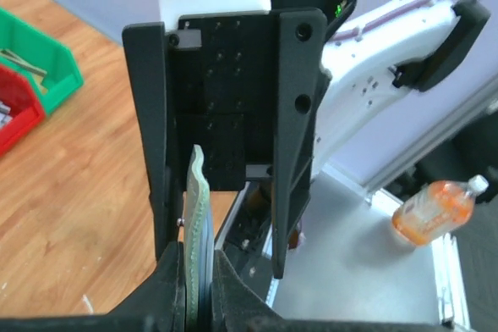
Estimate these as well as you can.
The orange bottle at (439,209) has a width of 11 centimetres.
